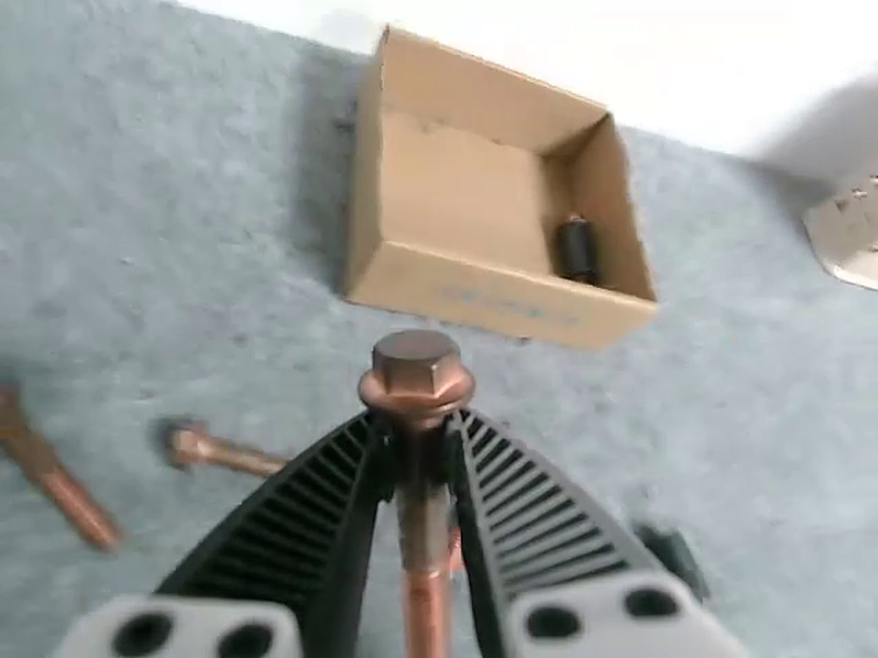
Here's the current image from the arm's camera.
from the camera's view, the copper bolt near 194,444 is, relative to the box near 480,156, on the left.
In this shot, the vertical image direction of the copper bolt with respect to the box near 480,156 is down.
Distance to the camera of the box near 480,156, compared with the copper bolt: farther.
